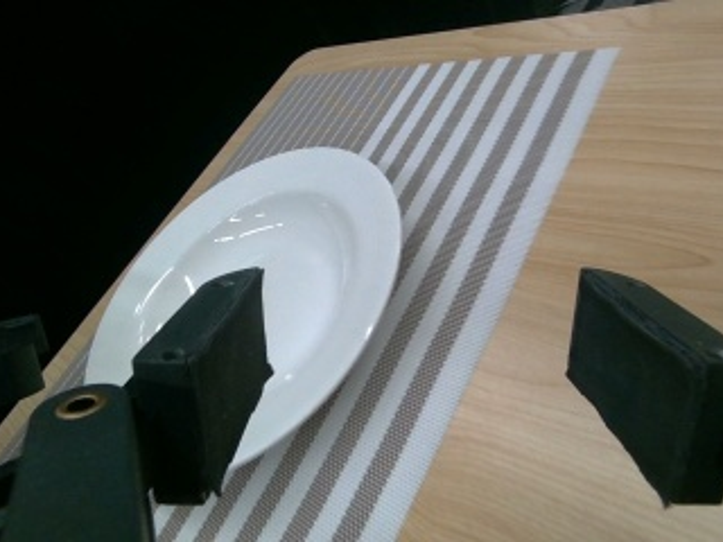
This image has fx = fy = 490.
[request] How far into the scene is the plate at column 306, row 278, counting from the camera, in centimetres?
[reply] 30.3
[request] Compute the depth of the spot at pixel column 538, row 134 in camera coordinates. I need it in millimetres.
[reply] 280
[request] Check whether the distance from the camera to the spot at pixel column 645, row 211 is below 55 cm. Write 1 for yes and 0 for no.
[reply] 1
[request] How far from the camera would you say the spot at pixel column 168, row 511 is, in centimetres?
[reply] 25.3
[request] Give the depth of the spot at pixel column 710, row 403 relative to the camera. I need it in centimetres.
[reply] 6.4
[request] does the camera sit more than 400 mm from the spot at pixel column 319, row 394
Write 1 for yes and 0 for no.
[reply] 0
